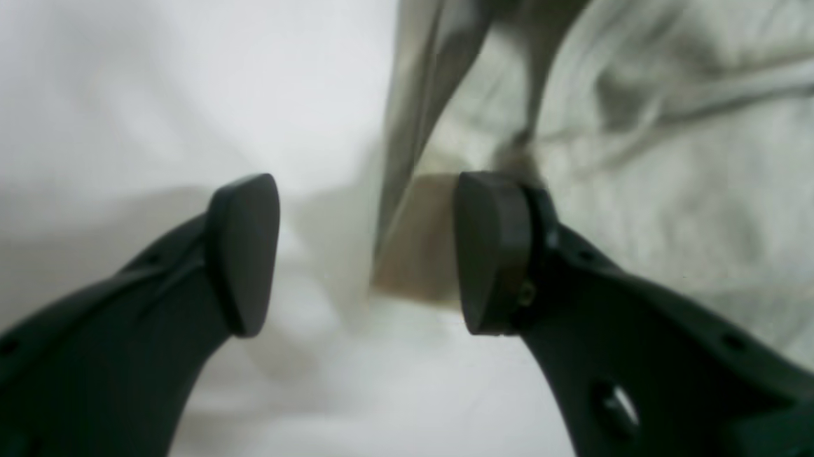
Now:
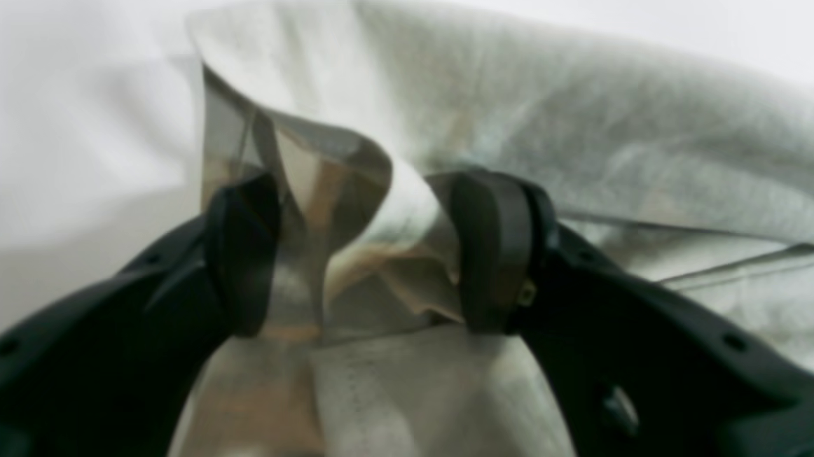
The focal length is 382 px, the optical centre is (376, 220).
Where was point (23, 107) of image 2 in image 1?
[91, 86]
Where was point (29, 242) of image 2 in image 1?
[103, 198]
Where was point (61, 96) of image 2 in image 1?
[121, 74]
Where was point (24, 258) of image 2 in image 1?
[99, 211]
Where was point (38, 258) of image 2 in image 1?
[110, 211]
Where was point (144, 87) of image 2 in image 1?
[187, 61]
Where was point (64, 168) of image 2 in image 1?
[126, 134]
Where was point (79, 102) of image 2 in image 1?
[135, 78]
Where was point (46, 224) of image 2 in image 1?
[115, 182]
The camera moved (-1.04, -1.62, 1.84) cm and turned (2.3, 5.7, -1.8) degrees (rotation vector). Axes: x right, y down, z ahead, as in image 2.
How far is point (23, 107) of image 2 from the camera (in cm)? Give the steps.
In image 1: (91, 86)
Lens distortion: small
Corrected for the turn = (91, 86) rotated by (-2.3, -5.7, 1.8) degrees = (36, 82)
Shift in y = 82 - 107 = -25 px
Pixels from centre = 82 - 220 = -138 px
Depth = (focal length * move down - pixels from centre * move ahead) / shift = (382 * (-1.62) - (-138) * 1.84) / (-25) = (-618.84 - (-253.92)) / (-25) = -364.92 / (-25) = 14.6 cm
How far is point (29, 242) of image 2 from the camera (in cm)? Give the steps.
In image 1: (103, 198)
Lens distortion: small
Corrected for the turn = (103, 198) rotated by (-2.3, -5.7, 1.8) degrees = (42, 202)
Shift in y = 202 - 242 = -40 px
Pixels from centre = 202 - 220 = -18 px
Depth = (focal length * move down - pixels from centre * move ahead) / shift = (382 * (-1.62) - (-18) * 1.84) / (-40) = (-618.84 - (-33.12)) / (-40) = -585.72 / (-40) = 14.6 cm
